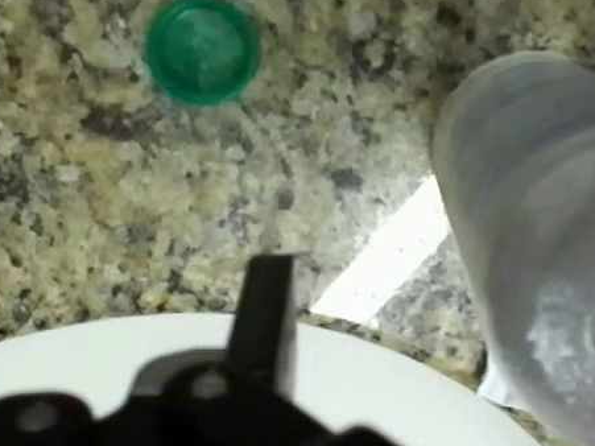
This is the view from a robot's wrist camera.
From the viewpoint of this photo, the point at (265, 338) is 12.8 centimetres away.
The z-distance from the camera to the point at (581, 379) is 15.0 centimetres.
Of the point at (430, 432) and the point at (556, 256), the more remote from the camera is the point at (430, 432).
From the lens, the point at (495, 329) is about 16.4 centimetres away.
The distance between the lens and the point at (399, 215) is 28.2 centimetres.
